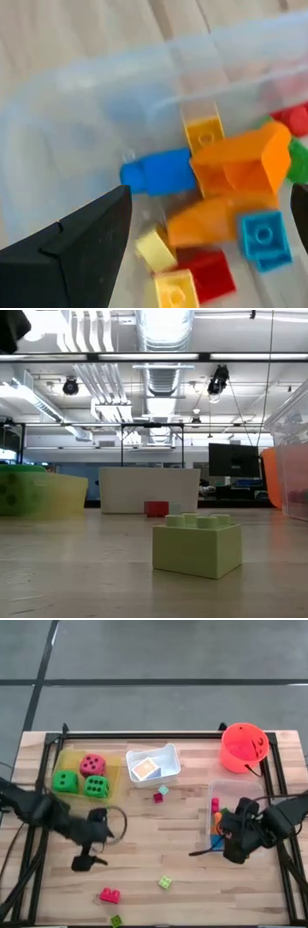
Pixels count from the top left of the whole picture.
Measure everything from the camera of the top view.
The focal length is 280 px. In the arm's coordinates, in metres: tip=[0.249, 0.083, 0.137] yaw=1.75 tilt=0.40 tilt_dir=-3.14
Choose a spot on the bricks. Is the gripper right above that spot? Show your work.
Bricks: pixel (240, 167)
Going straight down, the gripper lands at: (194, 180)
Offset right in the picture ≈ 0.031 m
Offset up in the picture ≈ 0.012 m
Picture right, in the arm's axes = (cos(yaw), sin(yaw)) = (cos(1.75), sin(1.75)) = (-0.178, 0.984)
Picture up, in the arm's axes = (-sin(yaw), cos(yaw)) = (-0.984, -0.178)
Move = offset right × picture right + offset up × picture up = 0.031 × (-0.178, 0.984) + 0.012 × (-0.984, -0.178) = (-0.017, 0.028) m
Target = tip + move = (0.249, 0.083) + (-0.017, 0.028) = (0.232, 0.111) m
Length of the move = √((-0.017)² + 0.028²) = 0.033 m
Lined up (within 0.02 m)? 0.033 ≥ 0.02, so no
